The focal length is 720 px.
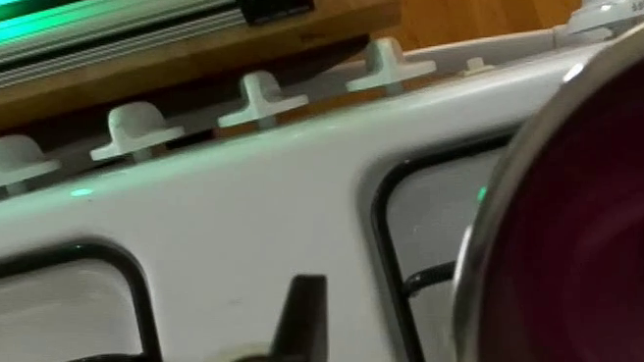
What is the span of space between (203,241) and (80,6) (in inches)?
5.74

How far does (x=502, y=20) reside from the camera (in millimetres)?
1146

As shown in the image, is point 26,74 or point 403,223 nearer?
point 403,223

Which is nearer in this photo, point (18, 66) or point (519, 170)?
point (519, 170)

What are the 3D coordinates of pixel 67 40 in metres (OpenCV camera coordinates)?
(-0.129, -0.071, 0.386)

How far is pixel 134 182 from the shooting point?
0.340m

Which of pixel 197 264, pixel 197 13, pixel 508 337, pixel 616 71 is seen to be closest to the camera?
pixel 616 71

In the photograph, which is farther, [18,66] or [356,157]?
[18,66]

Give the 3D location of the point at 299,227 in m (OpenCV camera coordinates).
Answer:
(-0.010, 0.021, 0.325)

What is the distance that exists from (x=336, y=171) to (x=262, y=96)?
2.89 inches

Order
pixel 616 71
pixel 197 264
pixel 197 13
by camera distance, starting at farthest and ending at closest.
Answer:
pixel 197 13
pixel 197 264
pixel 616 71

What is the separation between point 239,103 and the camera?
433mm

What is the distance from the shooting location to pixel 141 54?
1.322 ft

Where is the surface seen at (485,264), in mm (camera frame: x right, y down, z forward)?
(42, 22, 182)

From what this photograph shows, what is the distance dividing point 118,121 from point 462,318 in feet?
0.828

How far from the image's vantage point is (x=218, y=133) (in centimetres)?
41.8

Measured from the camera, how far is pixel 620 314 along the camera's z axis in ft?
0.799

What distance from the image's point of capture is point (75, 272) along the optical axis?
342mm

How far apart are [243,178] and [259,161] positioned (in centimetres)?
1.0

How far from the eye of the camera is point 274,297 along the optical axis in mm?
318

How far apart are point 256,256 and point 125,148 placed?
0.105 metres

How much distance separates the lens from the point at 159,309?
1.058 ft
